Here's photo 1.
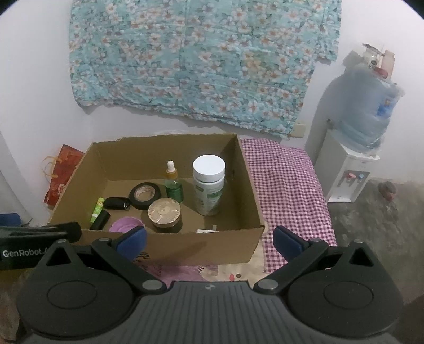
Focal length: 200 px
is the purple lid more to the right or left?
Left.
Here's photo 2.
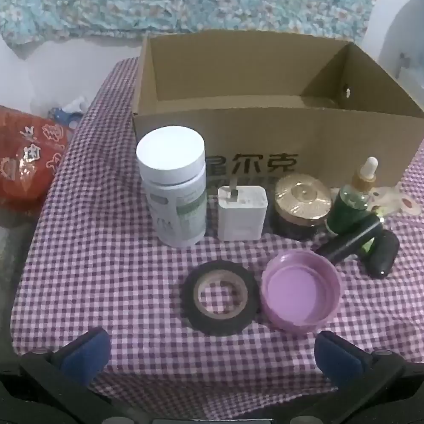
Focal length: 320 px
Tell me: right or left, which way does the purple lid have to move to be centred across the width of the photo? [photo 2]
Left.
